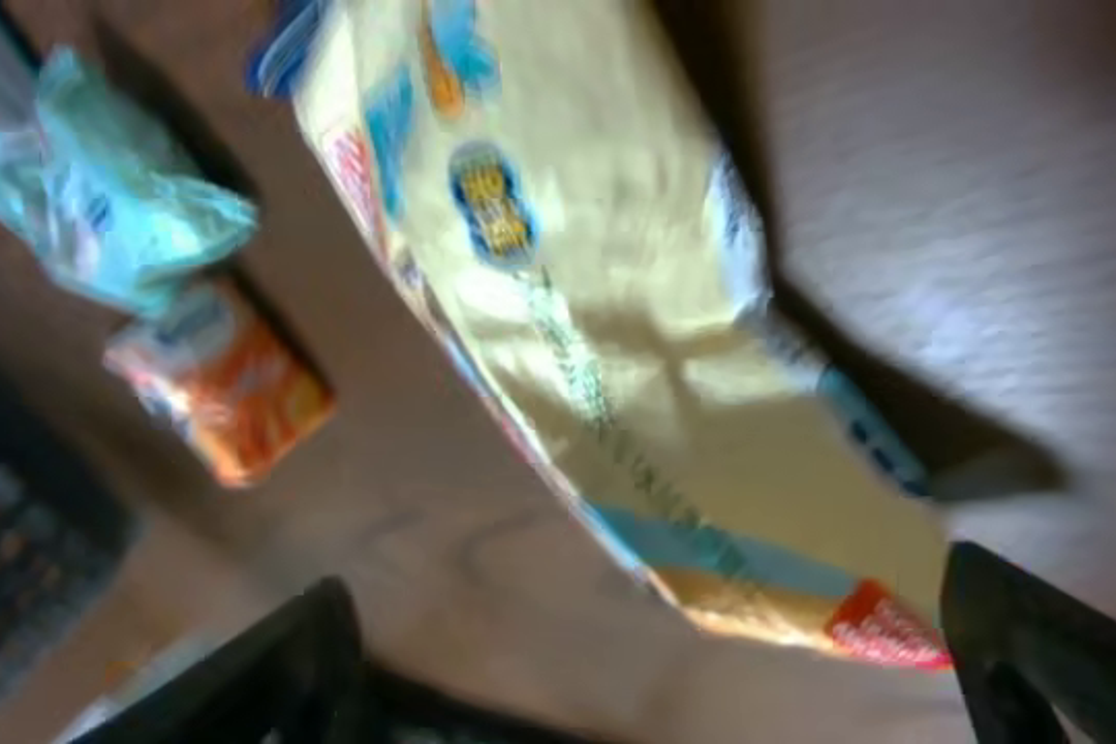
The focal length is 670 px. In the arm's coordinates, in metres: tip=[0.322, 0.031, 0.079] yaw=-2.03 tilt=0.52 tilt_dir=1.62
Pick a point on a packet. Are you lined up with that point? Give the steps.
Packet: at (213, 373)
Going straight down, the gripper lands at: (809, 294)
Offset right in the image ≈ -0.211 m
Offset up in the image ≈ -0.076 m
Image right, in the arm's axes = (cos(yaw), sin(yaw)) = (cos(-2.03), sin(-2.03)) = (-0.443, -0.896)
Image up, in the arm's axes = (-sin(yaw), cos(yaw)) = (0.896, -0.443)
Move = offset right × image right + offset up × image up = -0.211 × (-0.443, -0.896) + (-0.076) × (0.896, -0.443) = (0.025, 0.223) m
New position = tip + move = (0.322, 0.031) + (0.025, 0.223) = (0.347, 0.254) m
Distance to move = √(0.025² + 0.223²) = 0.224 m
Lined up (within 0.02 m)? 0.224 ≥ 0.02, so no
